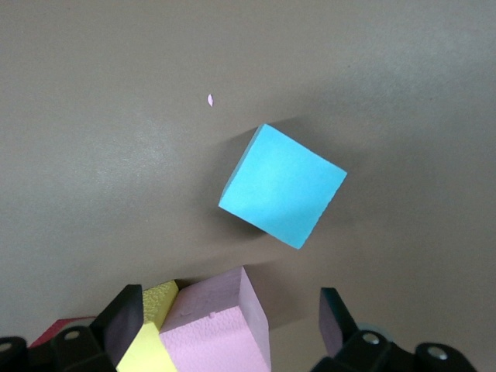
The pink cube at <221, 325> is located 2 inches from the end effector's fingertips.
